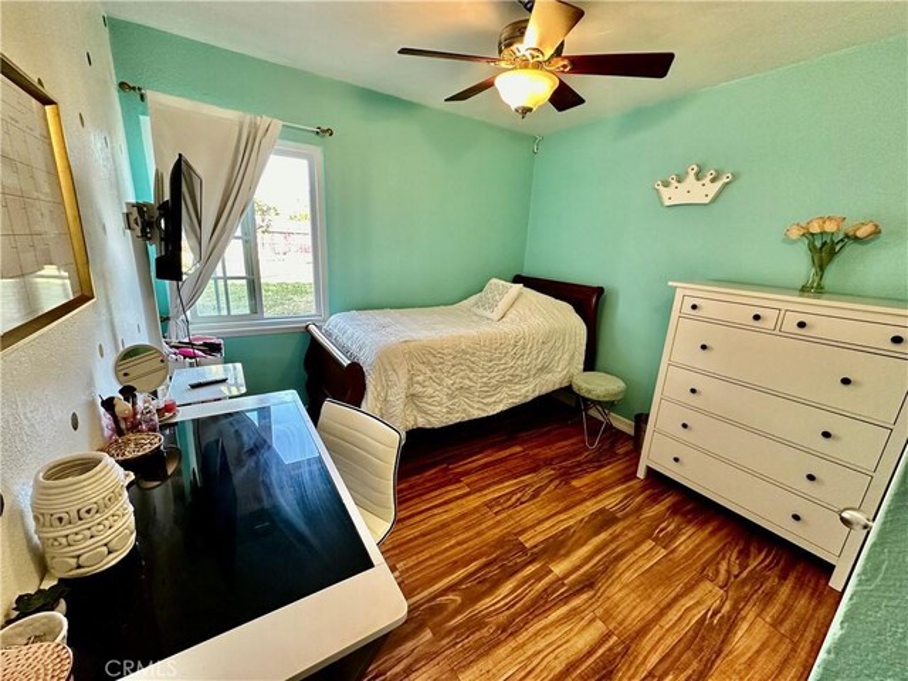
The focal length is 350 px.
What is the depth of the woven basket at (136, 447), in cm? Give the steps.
Endpoints: (102, 451), (162, 434)
Physical size ≈ 18.2 cm
Apparent size = √((162 − 102)² + (451 − 434)²) = 62 px
Distance = focal length × physical size / apparent size = 350 × 18.2 / 62 = 102.7 cm
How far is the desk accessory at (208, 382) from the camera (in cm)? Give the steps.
Endpoints: (189, 386), (228, 378)
Physical size ≈ 19.4 cm
Apparent size = √((228 − 189)² + (386 − 378)²) = 40 px
Distance = focal length × physical size / apparent size = 350 × 19.4 / 40 = 169.7 cm
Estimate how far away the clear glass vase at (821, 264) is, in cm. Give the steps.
Endpoints: (825, 238), (818, 294)
Physical size ≈ 29.5 cm
Apparent size = √((825 − 818)² + (294 − 238)²) = 56 px
Distance = focal length × physical size / apparent size = 350 × 29.5 / 56 = 184.4 cm
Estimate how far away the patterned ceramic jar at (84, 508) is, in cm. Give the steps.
Endpoints: (84, 452), (83, 577)
Physical size ≈ 23.1 cm
Apparent size = √((84 − 83)² + (577 − 452)²) = 125 px
Distance = focal length × physical size / apparent size = 350 × 23.1 / 125 = 64.7 cm
